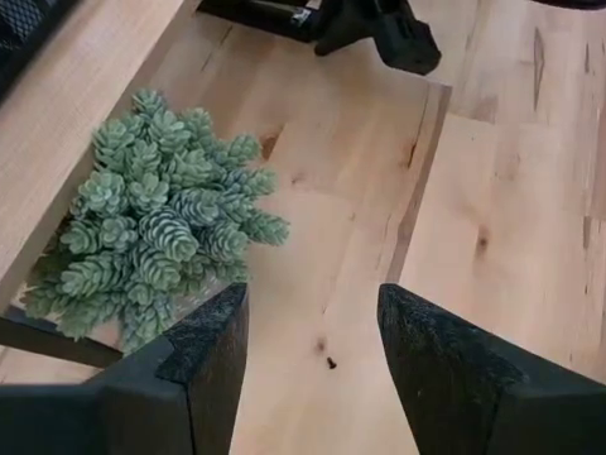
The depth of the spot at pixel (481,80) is 14.7in.
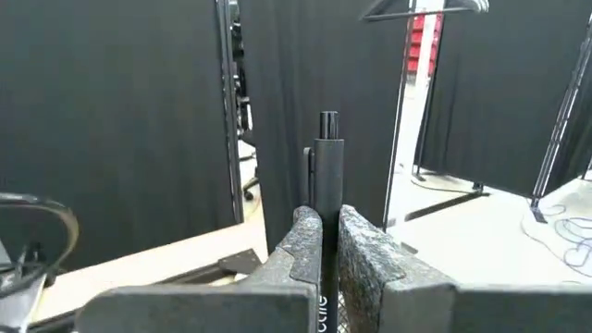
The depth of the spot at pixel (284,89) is 48.8in.
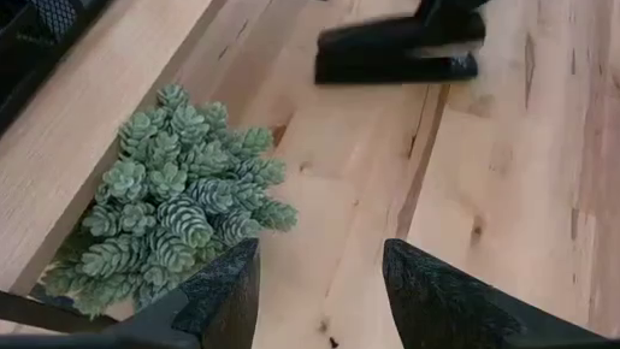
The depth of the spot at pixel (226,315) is 2.7in.
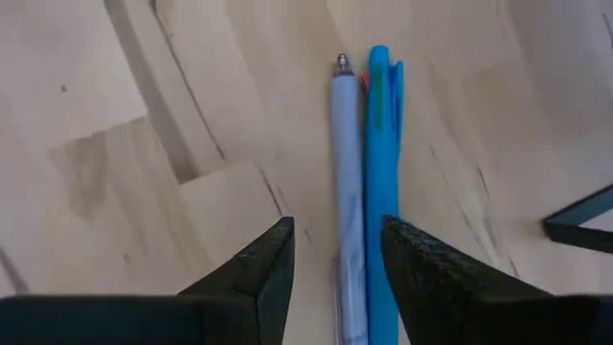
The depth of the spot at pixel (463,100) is 5.9in.
